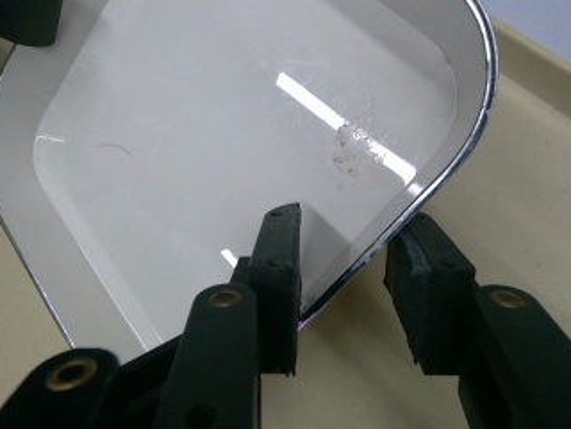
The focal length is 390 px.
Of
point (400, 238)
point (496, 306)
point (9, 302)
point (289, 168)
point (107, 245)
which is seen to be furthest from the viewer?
point (9, 302)

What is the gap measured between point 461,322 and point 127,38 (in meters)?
0.141

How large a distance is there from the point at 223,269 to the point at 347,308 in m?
0.042

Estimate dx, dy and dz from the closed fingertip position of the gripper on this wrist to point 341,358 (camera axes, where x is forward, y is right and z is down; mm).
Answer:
(9, 1, 37)

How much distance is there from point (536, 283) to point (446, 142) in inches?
2.23

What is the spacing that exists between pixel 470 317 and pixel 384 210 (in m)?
0.033

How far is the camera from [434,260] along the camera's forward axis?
0.073 metres

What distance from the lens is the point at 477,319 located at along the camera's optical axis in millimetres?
66

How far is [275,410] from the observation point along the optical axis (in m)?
0.121

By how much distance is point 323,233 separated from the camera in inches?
3.89

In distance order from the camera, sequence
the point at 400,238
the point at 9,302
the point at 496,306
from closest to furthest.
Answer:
1. the point at 496,306
2. the point at 400,238
3. the point at 9,302

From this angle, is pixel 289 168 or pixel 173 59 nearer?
pixel 289 168

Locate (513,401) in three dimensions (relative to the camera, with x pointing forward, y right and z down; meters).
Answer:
(0.051, 0.031, 0.026)

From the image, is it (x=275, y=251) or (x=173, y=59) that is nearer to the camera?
(x=275, y=251)

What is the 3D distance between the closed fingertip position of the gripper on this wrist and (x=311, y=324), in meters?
0.031

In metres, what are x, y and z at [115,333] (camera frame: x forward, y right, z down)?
(0.120, -0.051, 0.036)

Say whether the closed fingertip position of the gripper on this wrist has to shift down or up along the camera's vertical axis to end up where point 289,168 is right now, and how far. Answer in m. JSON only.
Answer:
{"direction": "up", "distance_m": 0.021}

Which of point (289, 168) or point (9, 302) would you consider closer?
point (289, 168)

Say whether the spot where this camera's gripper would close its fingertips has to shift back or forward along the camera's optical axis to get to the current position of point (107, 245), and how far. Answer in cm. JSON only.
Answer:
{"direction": "forward", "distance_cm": 2.1}

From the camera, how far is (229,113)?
11.8cm

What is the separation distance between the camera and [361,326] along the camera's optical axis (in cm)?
12.1

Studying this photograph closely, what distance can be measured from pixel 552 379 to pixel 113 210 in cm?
12.7

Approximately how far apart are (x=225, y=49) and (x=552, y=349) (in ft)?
0.378

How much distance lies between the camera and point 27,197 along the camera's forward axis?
0.146 meters

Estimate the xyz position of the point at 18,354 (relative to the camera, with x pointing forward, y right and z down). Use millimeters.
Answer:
(148, -98, 52)

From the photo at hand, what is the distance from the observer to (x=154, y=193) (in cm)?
12.7

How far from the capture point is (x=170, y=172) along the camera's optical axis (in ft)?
0.412
